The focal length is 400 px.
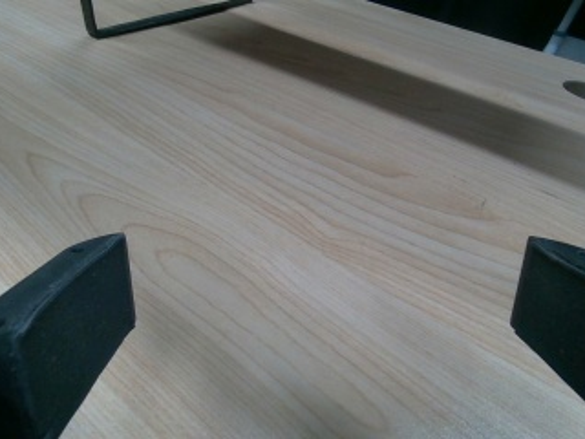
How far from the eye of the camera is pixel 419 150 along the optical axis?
34.8cm

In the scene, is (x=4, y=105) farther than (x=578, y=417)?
Yes

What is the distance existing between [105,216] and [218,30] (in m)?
0.359

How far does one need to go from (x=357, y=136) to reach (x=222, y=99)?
5.20 inches

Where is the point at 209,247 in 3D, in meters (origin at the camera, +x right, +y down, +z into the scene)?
(-0.050, 0.017, 0.239)

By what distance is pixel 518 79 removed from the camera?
497 mm

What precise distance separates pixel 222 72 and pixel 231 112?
0.086 metres

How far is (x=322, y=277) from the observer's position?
23.3cm

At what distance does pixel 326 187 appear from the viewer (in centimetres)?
29.5

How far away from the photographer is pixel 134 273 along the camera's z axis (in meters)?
0.220

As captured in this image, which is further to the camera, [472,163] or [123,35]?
[123,35]

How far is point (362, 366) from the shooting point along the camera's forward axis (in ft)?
0.638

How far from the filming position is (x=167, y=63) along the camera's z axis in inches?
16.64

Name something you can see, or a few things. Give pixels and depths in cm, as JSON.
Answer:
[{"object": "table", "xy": [284, 227], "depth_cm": 25.9}]

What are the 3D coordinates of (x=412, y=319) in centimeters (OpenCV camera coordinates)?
(6.5, 5.5, 21.9)

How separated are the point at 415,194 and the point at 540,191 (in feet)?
0.361

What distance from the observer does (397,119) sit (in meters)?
0.385
